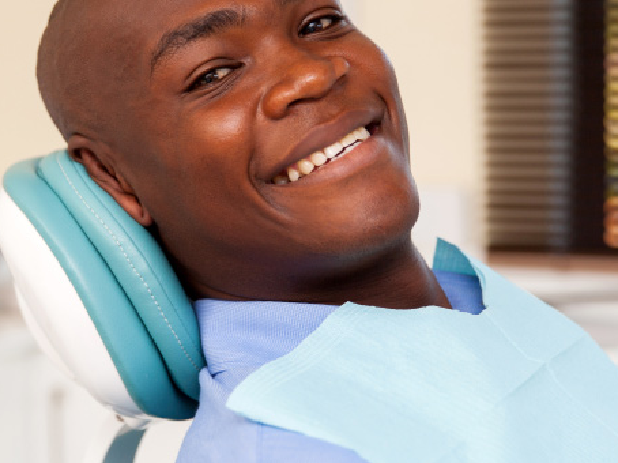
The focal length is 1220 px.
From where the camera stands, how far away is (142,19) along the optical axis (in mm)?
933

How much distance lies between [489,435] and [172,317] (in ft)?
0.85

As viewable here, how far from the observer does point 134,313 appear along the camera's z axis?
0.92 metres

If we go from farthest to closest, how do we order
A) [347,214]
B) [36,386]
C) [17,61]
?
[17,61]
[36,386]
[347,214]

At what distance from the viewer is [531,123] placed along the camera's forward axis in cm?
234

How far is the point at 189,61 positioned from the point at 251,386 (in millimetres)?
280

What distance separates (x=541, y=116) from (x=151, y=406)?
1.54 m

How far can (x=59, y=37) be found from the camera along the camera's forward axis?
100cm

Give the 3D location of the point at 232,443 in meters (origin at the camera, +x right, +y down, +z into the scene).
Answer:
(-0.05, 0.13, 0.75)

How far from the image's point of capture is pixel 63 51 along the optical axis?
0.99m

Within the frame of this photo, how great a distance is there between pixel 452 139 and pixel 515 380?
147 cm

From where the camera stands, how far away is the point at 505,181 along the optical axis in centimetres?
237

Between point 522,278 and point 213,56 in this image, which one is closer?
point 213,56

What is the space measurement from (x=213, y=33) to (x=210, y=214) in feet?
0.45

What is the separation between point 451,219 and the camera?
2.32m

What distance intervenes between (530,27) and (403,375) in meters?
1.61

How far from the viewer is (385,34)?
234 centimetres

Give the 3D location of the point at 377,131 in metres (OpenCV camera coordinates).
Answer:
(0.05, -0.08, 0.97)

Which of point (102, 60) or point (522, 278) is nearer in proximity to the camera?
point (102, 60)

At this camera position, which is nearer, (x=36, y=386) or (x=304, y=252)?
(x=304, y=252)

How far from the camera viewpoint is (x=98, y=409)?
220 cm

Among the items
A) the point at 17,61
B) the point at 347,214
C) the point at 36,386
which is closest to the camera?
the point at 347,214

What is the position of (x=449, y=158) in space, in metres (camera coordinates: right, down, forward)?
(0.27, -0.14, 2.35)
